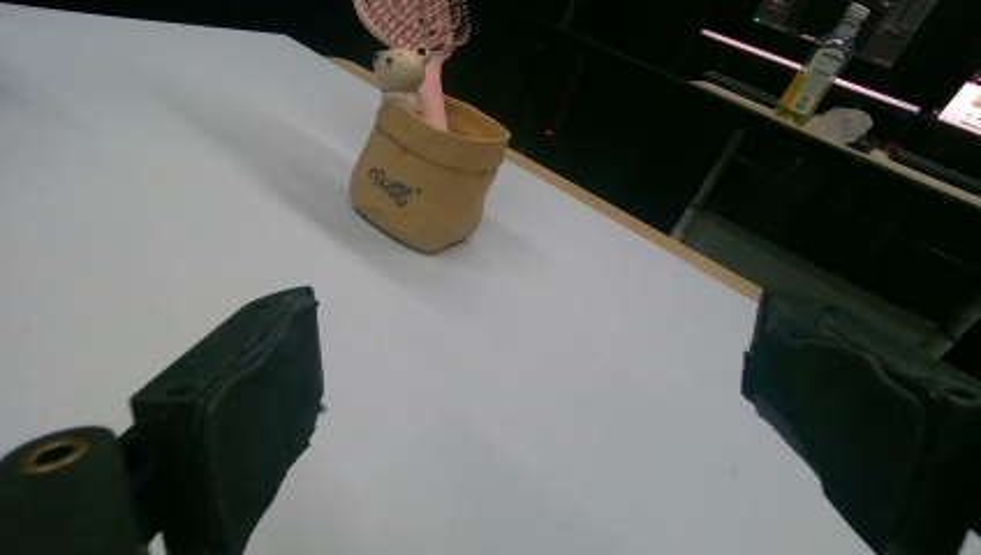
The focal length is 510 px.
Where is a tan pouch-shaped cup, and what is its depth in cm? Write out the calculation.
Position in the image: (424, 174)
Opposite edges: (366, 145), (484, 194)
Apparent span = √((484 - 366)² + (194 - 145)²) = 128 px
Real span ≈ 7.5 cm
Depth = focal length · real span / apparent span = 510 · 7.5 / 128 = 29.9 cm
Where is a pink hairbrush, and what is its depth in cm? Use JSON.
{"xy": [410, 24], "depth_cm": 30.8}
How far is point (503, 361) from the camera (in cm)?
24.8
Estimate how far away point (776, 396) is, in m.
0.08
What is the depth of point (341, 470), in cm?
17.3
